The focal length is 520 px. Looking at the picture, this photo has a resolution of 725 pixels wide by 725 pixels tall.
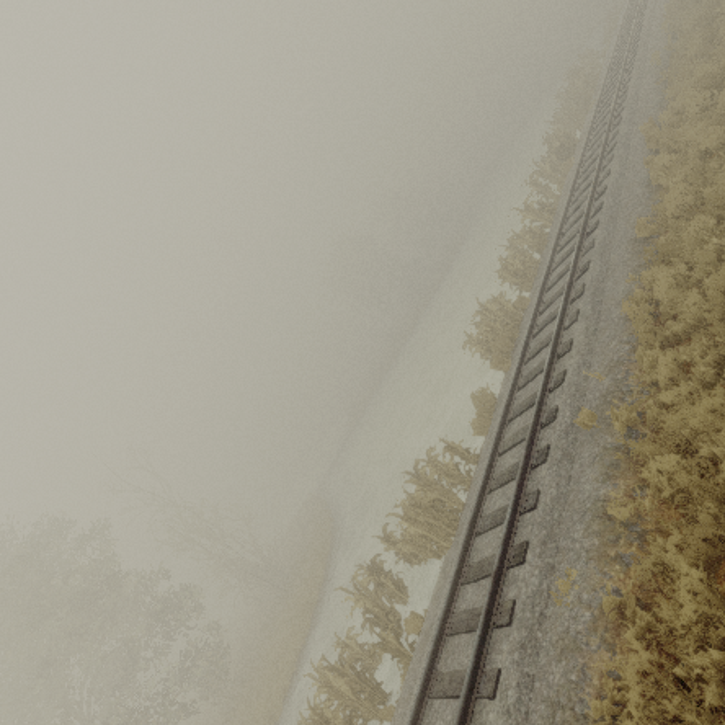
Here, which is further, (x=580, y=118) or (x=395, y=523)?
(x=580, y=118)

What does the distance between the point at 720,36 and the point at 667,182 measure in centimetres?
612

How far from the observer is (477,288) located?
1325 inches

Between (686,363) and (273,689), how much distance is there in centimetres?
1992

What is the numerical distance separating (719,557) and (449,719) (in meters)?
4.61

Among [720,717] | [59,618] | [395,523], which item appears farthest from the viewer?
[59,618]

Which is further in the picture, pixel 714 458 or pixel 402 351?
pixel 402 351

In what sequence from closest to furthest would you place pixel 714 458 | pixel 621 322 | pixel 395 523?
1. pixel 714 458
2. pixel 621 322
3. pixel 395 523

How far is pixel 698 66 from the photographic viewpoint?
14649 mm

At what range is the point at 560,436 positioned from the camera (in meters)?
9.97

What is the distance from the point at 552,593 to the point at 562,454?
8.61 feet

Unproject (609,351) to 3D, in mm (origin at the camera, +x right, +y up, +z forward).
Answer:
(4721, 239, 10359)

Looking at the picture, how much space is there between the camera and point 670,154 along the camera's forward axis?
46.2ft

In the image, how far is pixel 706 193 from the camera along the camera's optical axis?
964 centimetres

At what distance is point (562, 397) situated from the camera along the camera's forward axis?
35.3 feet

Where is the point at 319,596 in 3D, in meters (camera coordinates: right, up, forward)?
(-2.08, -10.83, 24.93)

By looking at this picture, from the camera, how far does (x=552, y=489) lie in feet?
30.3

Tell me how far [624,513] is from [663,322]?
13.7 ft

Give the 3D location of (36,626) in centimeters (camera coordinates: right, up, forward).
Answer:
(-1342, -1078, 2132)

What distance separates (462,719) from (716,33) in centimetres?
1898

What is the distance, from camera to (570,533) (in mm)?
8300

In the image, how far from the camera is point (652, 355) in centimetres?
895

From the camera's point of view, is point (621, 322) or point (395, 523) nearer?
point (621, 322)
